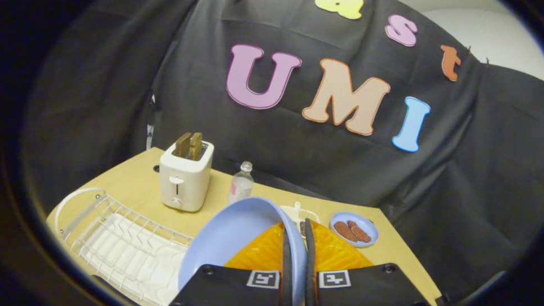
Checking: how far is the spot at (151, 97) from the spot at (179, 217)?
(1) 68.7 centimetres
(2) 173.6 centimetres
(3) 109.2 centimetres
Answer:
(1) 68.7 centimetres
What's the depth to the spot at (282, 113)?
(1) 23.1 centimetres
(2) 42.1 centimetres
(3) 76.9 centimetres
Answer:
(3) 76.9 centimetres
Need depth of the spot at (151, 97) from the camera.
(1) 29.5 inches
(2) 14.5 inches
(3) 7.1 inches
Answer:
(1) 29.5 inches
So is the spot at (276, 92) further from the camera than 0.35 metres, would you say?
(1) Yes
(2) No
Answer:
(1) Yes
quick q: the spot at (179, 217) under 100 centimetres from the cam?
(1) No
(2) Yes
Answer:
(2) Yes
